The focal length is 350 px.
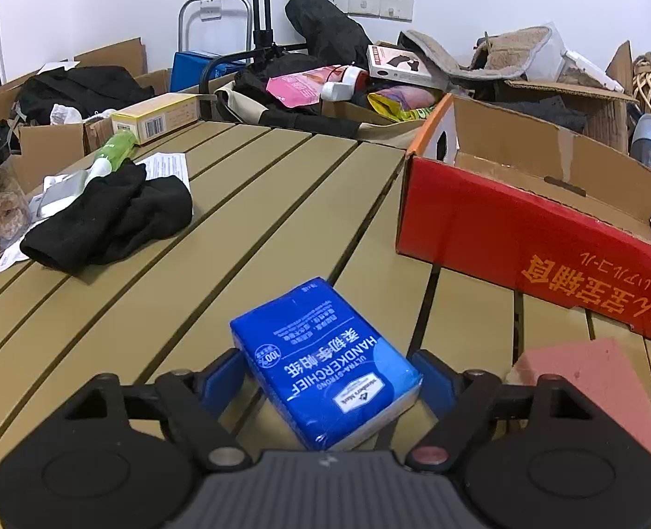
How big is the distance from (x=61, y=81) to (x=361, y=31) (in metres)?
0.838

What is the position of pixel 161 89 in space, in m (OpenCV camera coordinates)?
(-0.573, -0.608, 1.001)

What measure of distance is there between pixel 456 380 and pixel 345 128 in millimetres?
390

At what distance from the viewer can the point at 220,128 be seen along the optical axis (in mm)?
437

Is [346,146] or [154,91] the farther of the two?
[154,91]

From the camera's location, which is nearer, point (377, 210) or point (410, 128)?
point (377, 210)

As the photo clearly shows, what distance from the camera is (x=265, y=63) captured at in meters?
0.594

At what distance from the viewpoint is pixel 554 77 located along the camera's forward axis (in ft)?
1.404

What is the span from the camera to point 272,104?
53.9 centimetres

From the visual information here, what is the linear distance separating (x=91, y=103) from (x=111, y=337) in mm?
892

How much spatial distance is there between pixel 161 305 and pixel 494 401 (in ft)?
0.600

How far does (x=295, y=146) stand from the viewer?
38.3 cm

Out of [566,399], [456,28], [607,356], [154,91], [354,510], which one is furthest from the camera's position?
[154,91]

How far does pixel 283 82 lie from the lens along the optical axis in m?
0.544

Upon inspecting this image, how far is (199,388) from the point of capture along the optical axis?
0.101 meters

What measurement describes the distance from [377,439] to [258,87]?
1.856 ft

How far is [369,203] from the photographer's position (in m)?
0.285

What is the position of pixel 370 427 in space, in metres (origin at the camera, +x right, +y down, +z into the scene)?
(0.018, 0.065, 0.128)

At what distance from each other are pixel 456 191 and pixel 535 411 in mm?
141

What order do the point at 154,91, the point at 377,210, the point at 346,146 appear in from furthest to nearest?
1. the point at 154,91
2. the point at 346,146
3. the point at 377,210

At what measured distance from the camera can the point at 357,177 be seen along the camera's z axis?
0.321 metres

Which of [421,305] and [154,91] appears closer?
[421,305]

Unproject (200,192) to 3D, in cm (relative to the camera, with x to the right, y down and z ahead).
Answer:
(-11.3, -6.5, 29.6)
